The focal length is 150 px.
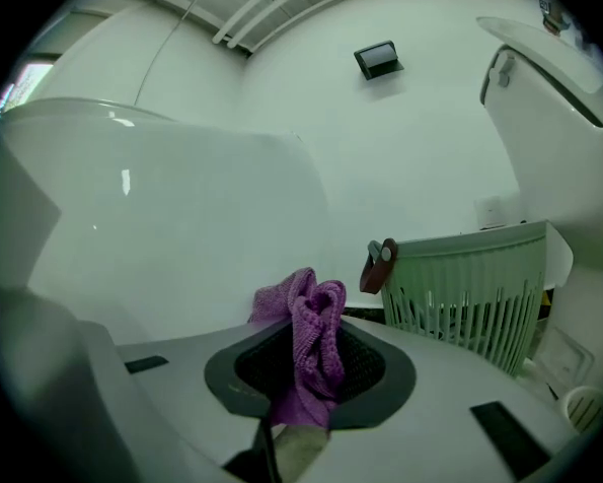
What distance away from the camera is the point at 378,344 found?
0.062 meters

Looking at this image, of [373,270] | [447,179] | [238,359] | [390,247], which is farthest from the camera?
[447,179]

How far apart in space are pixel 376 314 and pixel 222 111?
171.4 centimetres

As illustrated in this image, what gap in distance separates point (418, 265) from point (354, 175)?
0.454 m

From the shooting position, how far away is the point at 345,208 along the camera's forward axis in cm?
54.1

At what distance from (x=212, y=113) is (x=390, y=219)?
57.50 inches

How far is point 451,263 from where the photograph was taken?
12.4 centimetres

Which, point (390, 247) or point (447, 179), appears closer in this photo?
point (390, 247)

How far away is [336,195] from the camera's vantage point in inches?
22.00

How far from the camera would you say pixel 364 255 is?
0.498 m

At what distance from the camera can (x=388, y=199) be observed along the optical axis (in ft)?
1.470

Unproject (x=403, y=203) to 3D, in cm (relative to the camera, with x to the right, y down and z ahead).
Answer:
(32.5, -12.1, 42.0)

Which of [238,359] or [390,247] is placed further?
[390,247]

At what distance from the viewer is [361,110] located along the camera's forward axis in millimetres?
475

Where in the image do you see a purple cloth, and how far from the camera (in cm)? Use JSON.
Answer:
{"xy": [312, 328], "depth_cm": 8.0}

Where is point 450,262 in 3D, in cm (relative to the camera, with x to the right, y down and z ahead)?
(16.3, 2.4, 12.5)

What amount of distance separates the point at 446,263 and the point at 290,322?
174 millimetres

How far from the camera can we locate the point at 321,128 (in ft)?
1.920
